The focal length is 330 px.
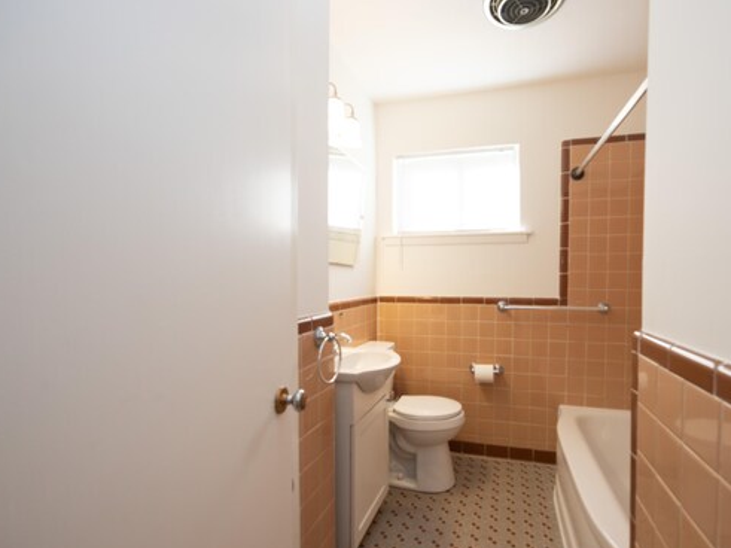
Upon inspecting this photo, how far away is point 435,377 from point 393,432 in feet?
1.61

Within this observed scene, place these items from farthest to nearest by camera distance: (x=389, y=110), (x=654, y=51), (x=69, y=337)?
1. (x=389, y=110)
2. (x=654, y=51)
3. (x=69, y=337)

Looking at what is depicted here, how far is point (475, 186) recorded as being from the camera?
2194 mm

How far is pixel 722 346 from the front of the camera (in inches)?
14.9

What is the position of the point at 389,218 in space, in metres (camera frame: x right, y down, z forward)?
(0.20, -0.39, 2.35)

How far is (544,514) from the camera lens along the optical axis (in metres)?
1.48

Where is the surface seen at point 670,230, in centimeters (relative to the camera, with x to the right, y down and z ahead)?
(55, -8, 53)

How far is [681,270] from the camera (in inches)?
19.2

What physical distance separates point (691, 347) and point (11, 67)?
0.94m

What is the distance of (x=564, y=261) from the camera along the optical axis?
1915 millimetres

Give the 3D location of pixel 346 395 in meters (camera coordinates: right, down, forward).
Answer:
(-0.06, 0.48, 1.30)

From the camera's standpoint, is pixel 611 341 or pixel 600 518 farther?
pixel 611 341

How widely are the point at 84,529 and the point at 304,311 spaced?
656mm

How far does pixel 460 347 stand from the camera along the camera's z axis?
213 centimetres

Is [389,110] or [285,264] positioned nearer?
[285,264]

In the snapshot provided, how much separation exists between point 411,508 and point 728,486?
63.6 inches

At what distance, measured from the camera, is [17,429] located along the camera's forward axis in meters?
0.41

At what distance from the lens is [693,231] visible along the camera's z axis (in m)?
0.46

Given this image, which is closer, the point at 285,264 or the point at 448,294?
the point at 285,264

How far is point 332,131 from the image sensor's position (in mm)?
1646

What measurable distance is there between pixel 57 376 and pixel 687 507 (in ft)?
2.93

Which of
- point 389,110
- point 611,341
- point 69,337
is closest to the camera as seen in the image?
point 69,337

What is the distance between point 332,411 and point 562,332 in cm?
154
